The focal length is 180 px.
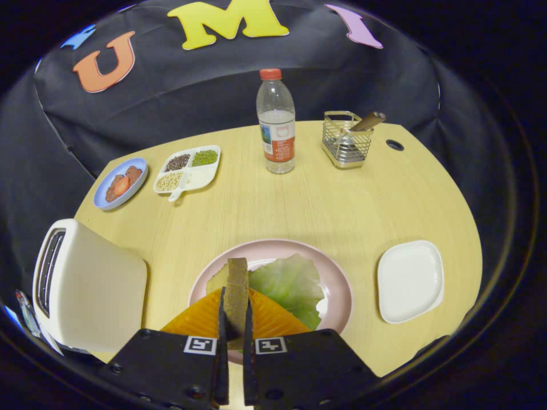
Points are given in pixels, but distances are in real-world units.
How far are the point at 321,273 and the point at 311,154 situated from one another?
0.30 m

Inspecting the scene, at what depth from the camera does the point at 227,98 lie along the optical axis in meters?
0.53

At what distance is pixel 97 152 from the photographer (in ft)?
1.73

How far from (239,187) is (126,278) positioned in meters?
0.28

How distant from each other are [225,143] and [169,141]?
0.33m

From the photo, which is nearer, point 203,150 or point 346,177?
point 346,177

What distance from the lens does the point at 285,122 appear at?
0.27 m

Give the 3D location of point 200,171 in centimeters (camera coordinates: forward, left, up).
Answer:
(37.5, 15.8, 8.7)

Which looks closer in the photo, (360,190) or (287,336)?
(287,336)

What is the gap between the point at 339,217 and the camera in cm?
29.2

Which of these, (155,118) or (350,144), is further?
(155,118)

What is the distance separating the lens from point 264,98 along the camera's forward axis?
0.24 m

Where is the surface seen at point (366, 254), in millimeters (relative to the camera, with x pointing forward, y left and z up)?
(243, -145, -83)

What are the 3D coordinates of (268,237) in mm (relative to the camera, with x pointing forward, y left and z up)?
(278, 7, -56)

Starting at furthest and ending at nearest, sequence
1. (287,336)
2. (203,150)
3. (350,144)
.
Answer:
1. (203,150)
2. (350,144)
3. (287,336)

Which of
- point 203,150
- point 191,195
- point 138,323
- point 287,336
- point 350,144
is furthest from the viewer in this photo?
point 203,150

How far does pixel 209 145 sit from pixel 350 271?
0.48 meters

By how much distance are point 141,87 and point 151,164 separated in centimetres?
38.0

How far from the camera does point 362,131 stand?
27.7 centimetres

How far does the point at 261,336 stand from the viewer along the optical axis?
7.0 centimetres

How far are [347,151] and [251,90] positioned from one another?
0.44m

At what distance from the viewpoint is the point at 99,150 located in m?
0.52

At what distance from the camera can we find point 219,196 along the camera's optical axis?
0.34 metres
